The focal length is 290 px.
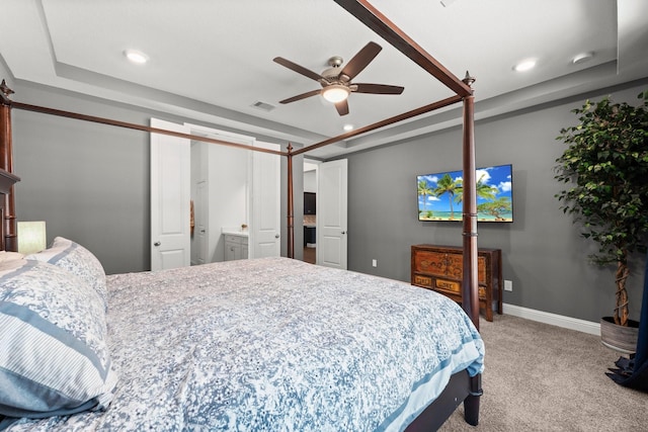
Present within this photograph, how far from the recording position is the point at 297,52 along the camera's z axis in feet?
7.79

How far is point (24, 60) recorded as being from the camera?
228 centimetres

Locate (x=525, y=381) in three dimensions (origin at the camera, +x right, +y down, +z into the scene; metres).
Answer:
(1.40, 1.15, 1.99)

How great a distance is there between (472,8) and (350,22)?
802 mm

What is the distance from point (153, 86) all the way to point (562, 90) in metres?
4.09

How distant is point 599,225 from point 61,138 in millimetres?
5134

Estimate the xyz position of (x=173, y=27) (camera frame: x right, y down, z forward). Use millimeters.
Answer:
(-1088, -1363, 2068)

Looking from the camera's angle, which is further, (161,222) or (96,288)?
(161,222)

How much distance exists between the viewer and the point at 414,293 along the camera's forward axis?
1.48 metres

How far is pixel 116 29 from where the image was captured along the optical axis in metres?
2.08

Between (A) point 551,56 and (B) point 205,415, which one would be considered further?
(A) point 551,56

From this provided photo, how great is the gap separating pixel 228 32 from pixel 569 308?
407 cm

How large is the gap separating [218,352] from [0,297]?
509 millimetres

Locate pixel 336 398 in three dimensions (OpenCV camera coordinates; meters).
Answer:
(0.04, 0.53, 0.84)

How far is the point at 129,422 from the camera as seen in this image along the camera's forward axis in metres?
0.62

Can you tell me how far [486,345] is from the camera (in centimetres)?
255

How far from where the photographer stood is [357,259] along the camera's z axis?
518cm

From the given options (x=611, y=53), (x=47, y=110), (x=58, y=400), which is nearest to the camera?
(x=58, y=400)

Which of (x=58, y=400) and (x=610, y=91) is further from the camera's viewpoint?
(x=610, y=91)

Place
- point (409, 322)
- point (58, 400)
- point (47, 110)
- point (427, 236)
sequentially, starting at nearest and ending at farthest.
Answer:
point (58, 400) → point (409, 322) → point (47, 110) → point (427, 236)

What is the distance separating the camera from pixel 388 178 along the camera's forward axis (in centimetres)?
470

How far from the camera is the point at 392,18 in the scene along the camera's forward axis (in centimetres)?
199

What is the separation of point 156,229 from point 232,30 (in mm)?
2196
